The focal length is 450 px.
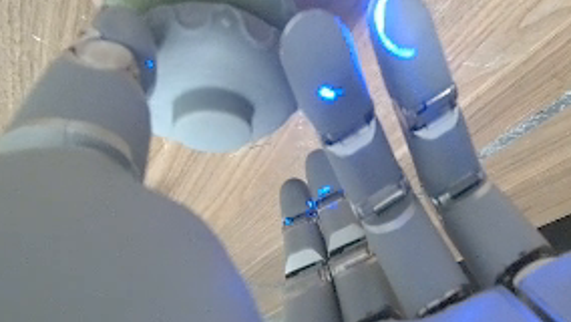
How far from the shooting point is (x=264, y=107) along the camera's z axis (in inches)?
5.96

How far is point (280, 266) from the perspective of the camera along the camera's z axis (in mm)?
633

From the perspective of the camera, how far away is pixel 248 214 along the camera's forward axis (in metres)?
0.47

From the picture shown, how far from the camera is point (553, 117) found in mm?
341

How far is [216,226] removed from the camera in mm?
492

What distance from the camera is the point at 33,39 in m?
0.26

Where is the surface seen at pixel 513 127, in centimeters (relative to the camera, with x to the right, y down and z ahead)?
(18.8, -2.5, 34.9)

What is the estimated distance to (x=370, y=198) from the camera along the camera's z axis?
11.6 cm

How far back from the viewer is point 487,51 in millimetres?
274

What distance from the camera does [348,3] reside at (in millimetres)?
241
